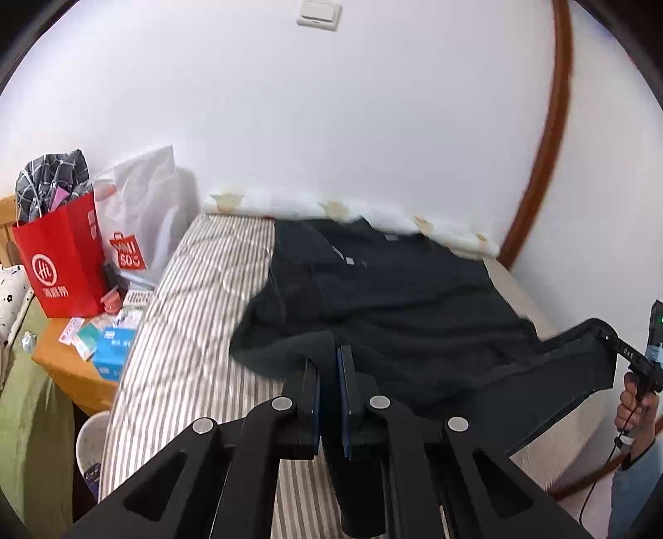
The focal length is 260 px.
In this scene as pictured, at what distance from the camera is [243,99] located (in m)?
0.415

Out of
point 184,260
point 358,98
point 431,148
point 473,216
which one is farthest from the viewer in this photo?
point 473,216

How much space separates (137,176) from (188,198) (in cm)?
17.1

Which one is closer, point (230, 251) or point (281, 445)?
point (281, 445)

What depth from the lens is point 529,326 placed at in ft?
1.252

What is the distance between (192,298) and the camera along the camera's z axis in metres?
0.322

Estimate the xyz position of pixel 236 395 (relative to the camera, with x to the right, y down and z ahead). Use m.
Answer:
(-0.096, 0.111, 0.235)

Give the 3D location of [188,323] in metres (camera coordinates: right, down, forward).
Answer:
(-0.179, 0.046, 0.288)

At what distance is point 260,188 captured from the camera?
554 mm

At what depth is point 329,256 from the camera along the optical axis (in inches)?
16.10

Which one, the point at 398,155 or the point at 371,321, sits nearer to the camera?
the point at 371,321

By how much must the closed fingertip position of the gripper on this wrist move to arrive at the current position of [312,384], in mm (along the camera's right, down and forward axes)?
(-6, 0, -43)

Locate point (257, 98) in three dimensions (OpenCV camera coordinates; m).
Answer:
(-0.153, -0.402, 0.421)

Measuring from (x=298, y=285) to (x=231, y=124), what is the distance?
0.411 metres

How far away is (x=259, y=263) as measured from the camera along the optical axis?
0.415 meters

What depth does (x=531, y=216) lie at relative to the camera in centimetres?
66.2

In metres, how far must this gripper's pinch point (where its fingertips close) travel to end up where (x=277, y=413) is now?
0.063

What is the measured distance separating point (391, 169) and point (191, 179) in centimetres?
48.7

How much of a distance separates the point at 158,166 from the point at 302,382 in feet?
1.744

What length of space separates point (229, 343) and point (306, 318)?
9.4cm

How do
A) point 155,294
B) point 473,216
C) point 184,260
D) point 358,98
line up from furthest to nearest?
point 473,216, point 358,98, point 184,260, point 155,294

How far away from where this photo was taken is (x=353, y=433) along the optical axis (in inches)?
2.62

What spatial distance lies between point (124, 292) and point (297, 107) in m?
0.582

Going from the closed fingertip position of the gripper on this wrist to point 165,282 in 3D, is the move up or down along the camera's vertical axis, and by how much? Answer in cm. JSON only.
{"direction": "up", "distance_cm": 4.3}

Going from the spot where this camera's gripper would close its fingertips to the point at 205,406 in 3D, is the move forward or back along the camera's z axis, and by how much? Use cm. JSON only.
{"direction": "forward", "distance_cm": 8.4}

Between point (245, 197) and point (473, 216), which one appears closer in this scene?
point (245, 197)

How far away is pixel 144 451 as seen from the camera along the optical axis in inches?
6.09
